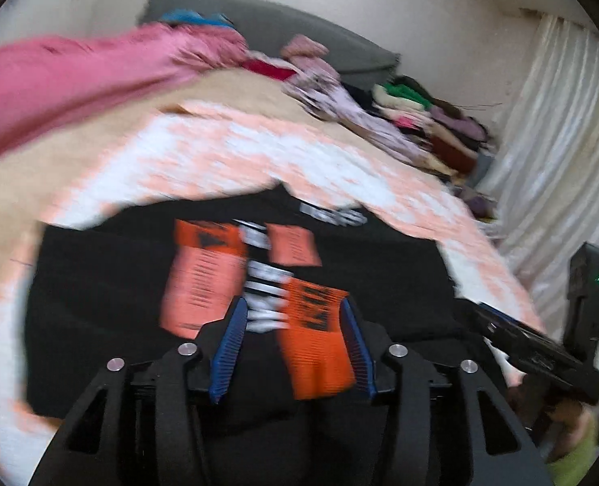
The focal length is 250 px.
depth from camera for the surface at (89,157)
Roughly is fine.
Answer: Looks like 23 centimeters.
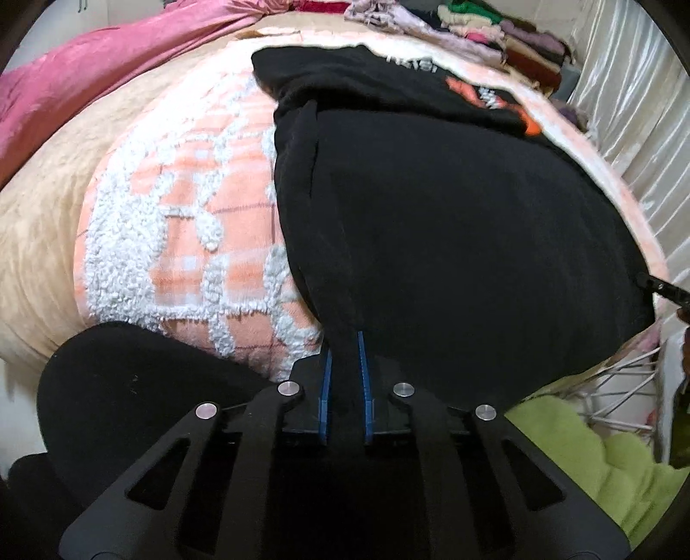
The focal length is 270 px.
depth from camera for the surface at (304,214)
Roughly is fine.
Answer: Looks like 12 centimeters.
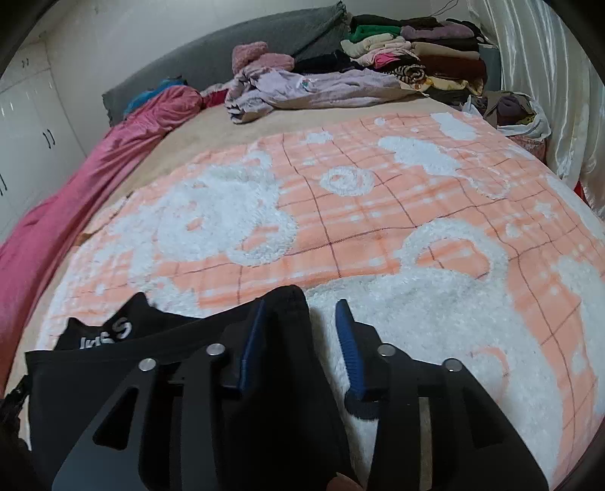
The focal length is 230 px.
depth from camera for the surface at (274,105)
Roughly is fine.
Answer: Looks like 59 centimeters.
